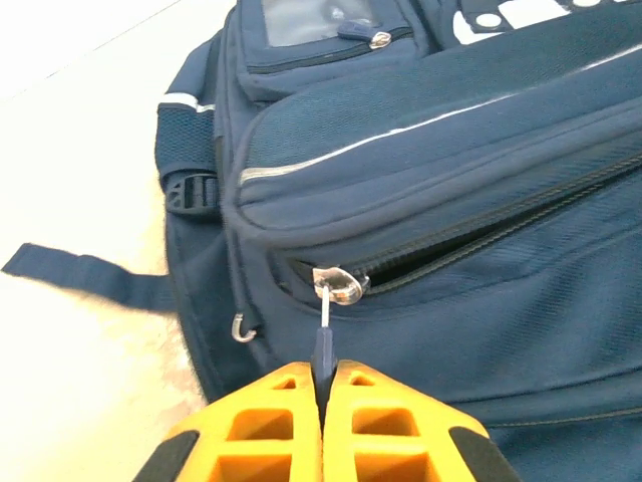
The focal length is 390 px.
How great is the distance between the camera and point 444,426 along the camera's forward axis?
0.204 ft

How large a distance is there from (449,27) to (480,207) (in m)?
0.18

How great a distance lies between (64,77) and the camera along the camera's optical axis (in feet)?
1.31

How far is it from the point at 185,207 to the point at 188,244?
23mm

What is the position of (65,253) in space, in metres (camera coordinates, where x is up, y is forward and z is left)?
(-0.010, 0.268, 0.174)

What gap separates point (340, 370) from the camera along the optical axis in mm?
84

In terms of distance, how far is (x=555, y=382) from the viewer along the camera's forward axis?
5.32 inches

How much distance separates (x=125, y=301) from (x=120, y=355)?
0.03 metres

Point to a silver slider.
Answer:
(341,284)

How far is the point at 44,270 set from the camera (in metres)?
0.26

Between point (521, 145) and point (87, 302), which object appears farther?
point (87, 302)

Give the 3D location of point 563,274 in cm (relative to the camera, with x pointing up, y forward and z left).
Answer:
(-1.2, 12.8, -8.1)

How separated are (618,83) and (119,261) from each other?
0.901 feet

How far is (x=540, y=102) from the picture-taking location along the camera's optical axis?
0.382 ft

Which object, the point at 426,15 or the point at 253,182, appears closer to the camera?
the point at 253,182

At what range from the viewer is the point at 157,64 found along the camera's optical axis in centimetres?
39.8

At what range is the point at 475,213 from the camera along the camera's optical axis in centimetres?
11.6

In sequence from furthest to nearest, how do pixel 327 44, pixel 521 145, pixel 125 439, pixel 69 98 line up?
pixel 69 98 > pixel 327 44 > pixel 125 439 > pixel 521 145
